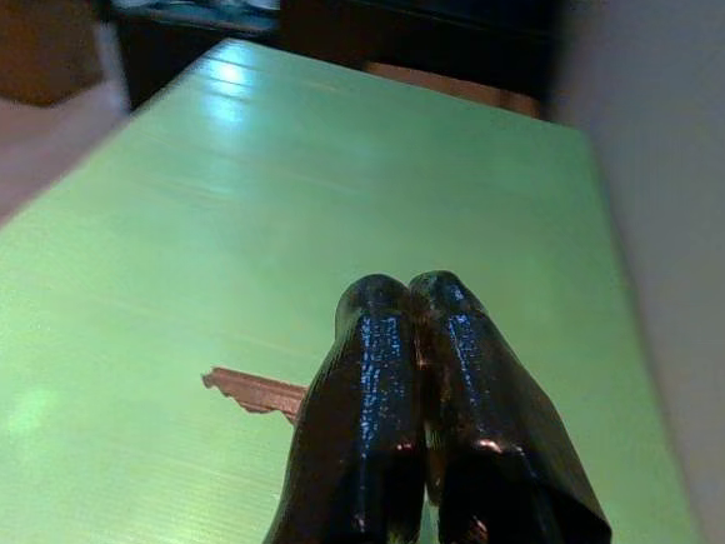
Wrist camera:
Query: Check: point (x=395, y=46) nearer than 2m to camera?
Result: Yes.
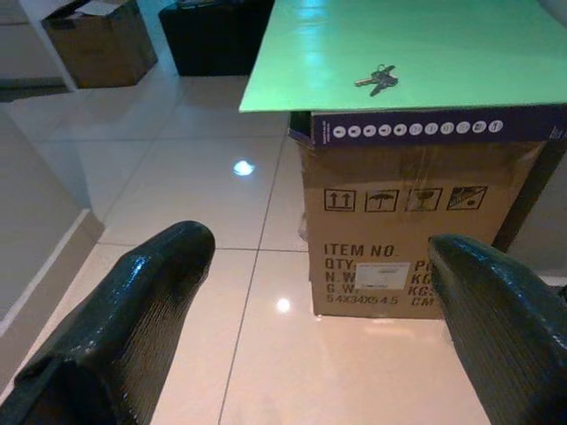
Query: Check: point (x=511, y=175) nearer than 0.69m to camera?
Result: Yes.
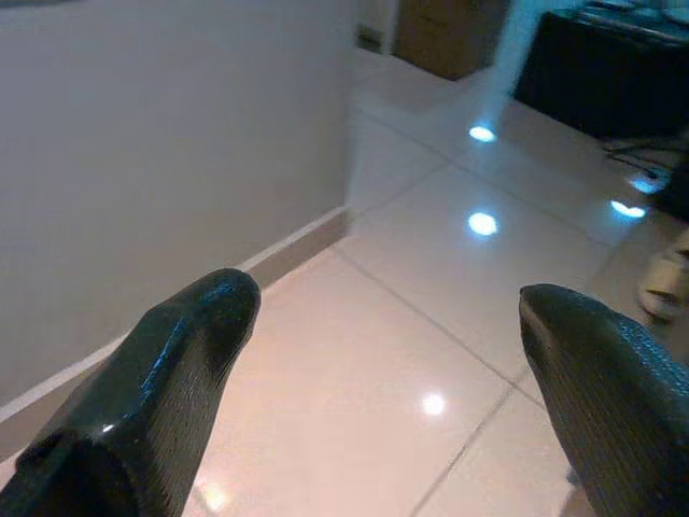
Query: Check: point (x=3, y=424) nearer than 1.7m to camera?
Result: Yes.
